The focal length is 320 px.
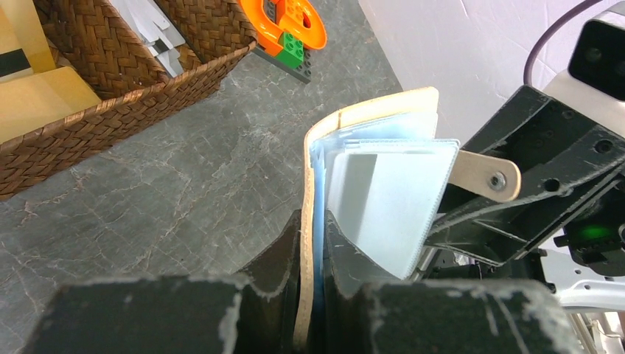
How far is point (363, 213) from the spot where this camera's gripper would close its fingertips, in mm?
26

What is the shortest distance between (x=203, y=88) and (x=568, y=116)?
265mm

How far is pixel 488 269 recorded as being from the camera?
1.374ft

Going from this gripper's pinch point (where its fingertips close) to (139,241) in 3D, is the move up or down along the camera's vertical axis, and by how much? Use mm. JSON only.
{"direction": "down", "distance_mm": 28}

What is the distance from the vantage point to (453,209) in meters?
0.185

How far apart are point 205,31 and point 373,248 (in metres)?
0.256

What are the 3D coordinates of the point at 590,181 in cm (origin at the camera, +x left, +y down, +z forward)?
(-15.0, 0.2, 17.3)

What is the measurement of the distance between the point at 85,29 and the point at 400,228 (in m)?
0.236

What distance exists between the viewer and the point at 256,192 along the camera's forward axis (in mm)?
319

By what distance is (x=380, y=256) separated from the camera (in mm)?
174

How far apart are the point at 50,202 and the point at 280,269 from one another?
200mm

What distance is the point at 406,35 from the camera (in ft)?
2.213

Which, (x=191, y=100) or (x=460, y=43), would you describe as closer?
(x=191, y=100)

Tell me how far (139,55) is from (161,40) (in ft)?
0.312

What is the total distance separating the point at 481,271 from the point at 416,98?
370 mm

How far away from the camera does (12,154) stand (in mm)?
144

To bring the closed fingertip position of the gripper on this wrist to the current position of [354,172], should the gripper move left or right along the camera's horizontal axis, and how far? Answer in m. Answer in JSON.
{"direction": "right", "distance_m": 0.019}

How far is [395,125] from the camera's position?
14.9 centimetres

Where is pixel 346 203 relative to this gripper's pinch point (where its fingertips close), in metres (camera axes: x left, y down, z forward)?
(-0.016, -0.006, 0.004)

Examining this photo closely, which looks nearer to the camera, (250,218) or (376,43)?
(250,218)

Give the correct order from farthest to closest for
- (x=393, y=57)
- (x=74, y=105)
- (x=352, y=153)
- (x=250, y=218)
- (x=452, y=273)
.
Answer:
(x=393, y=57)
(x=452, y=273)
(x=250, y=218)
(x=74, y=105)
(x=352, y=153)

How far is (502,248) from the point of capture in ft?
0.670

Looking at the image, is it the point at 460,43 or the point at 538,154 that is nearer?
the point at 538,154

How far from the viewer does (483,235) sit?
20.1cm

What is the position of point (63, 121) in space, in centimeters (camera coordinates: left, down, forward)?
(12.2, -2.7, 15.2)

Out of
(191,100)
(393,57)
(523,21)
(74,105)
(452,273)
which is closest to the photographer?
(74,105)

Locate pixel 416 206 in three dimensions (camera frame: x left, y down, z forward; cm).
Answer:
(-5.1, 1.4, 16.3)
